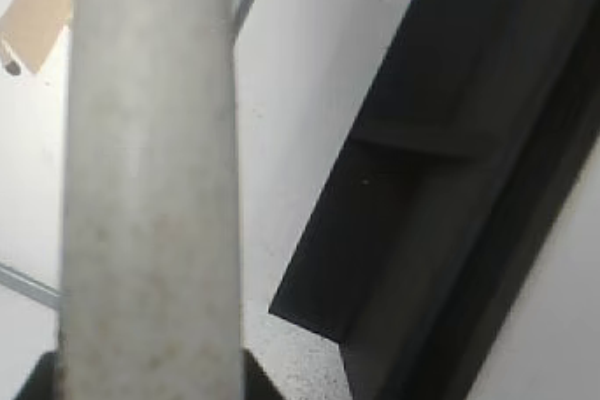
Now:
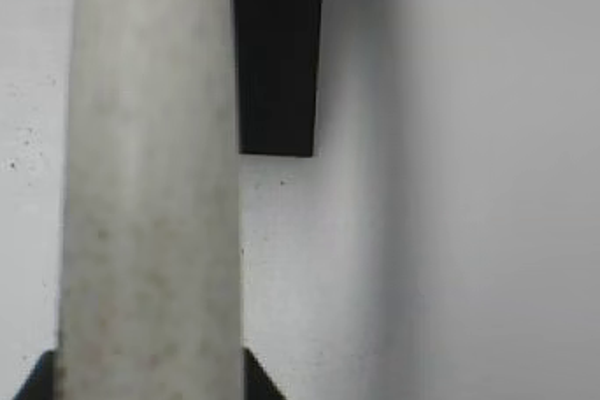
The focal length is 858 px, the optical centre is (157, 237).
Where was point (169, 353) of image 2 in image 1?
moved
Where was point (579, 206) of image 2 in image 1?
out of view
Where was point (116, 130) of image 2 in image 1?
moved
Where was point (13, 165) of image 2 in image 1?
hidden
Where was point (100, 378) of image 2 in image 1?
moved
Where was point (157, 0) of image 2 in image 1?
moved
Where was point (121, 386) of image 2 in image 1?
moved
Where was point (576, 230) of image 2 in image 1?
out of view
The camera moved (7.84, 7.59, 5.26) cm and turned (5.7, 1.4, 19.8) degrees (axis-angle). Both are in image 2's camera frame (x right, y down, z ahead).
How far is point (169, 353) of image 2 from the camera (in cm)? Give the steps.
Match in image 1: it moved, so can't triangulate
Depth: about 7.7 cm
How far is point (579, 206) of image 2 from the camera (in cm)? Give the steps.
Match in image 1: out of view, so can't triangulate
Depth: about 26.2 cm
